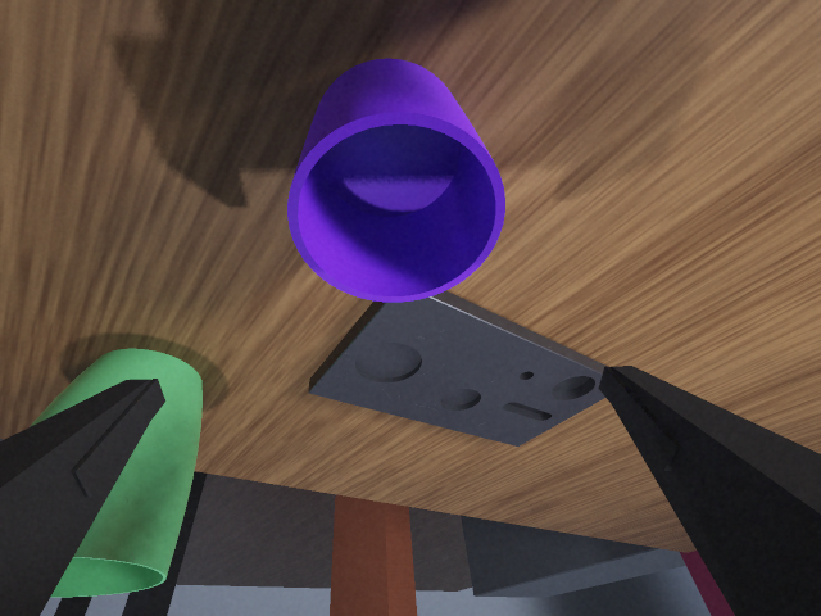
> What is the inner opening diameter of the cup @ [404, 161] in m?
0.05
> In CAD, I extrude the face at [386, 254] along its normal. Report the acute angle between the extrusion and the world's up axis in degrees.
88
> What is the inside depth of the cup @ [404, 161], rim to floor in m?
0.04
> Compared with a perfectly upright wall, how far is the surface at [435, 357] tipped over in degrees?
90
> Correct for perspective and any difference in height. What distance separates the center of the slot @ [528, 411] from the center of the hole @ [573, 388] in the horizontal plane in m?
0.03
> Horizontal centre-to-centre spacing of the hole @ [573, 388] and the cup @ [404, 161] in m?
0.19
